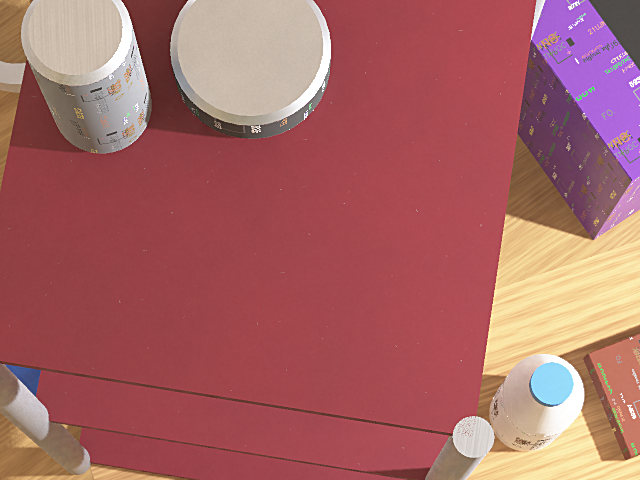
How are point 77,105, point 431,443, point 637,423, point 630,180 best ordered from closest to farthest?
point 77,105
point 431,443
point 630,180
point 637,423

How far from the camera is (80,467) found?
1532 millimetres

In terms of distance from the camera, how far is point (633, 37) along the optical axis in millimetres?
2442

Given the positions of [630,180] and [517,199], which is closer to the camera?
[630,180]

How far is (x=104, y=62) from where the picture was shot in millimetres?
954

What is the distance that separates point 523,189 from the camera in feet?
5.31

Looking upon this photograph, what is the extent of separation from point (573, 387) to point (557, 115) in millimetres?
204

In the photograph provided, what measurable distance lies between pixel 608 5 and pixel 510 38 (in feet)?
4.55

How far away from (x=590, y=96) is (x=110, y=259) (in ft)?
1.59

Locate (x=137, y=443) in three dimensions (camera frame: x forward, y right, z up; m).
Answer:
(1.561, -0.142, -0.158)

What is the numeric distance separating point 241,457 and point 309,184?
0.52m

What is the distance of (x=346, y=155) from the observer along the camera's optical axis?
1.08 meters

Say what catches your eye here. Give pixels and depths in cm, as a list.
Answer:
- can (88, 71): 95.3 cm

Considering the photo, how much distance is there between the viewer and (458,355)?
1061 mm

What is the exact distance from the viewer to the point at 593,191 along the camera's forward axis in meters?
1.52

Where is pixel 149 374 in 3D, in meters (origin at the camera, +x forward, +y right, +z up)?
(1.057, -0.090, -0.071)

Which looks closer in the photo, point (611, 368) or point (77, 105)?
point (77, 105)

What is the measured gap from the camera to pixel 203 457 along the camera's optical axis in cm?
155.9
